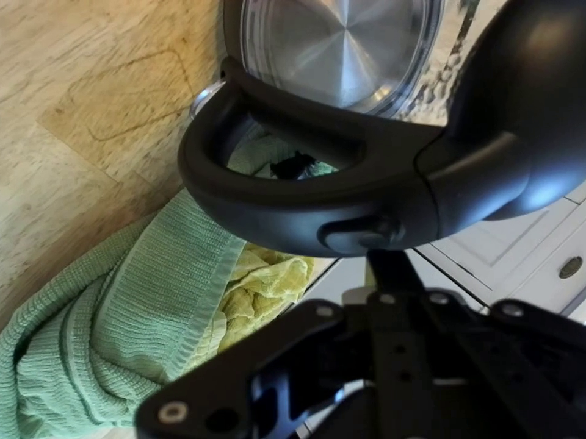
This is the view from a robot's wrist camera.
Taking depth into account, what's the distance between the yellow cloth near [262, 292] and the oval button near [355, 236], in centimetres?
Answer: About 21.7 cm apart.
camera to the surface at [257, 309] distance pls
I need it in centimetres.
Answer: Depth: 37.3 cm.
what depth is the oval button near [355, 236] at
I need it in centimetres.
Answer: 16.1 cm.
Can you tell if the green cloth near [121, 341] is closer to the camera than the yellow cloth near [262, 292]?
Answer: Yes
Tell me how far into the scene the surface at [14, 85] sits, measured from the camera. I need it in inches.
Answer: The surface at [14, 85] sits about 10.4 in away.
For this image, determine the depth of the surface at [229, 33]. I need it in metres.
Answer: Close to 0.273 m.
